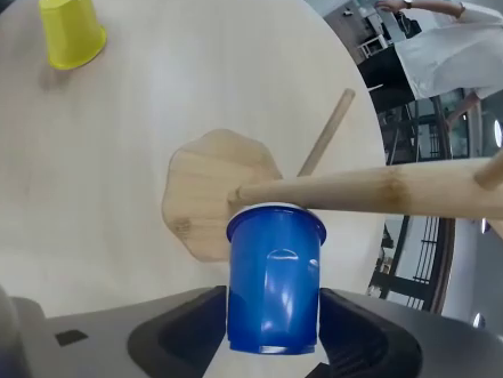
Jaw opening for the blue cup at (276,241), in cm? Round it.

5

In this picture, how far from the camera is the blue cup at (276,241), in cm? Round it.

9

